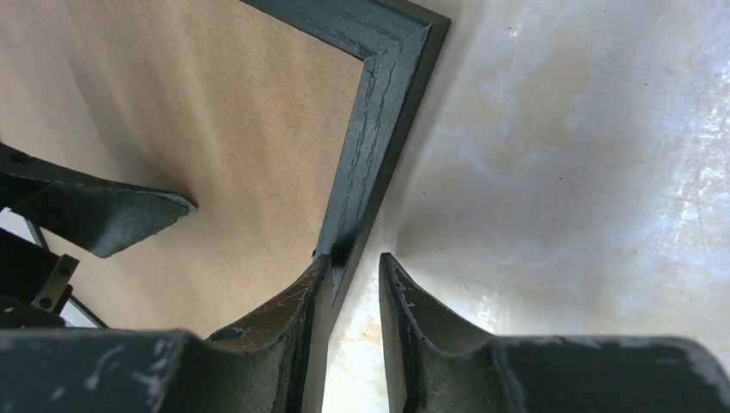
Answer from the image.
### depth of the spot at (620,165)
9.5 centimeters

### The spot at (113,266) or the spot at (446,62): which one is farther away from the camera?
The spot at (113,266)

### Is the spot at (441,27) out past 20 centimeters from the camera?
No

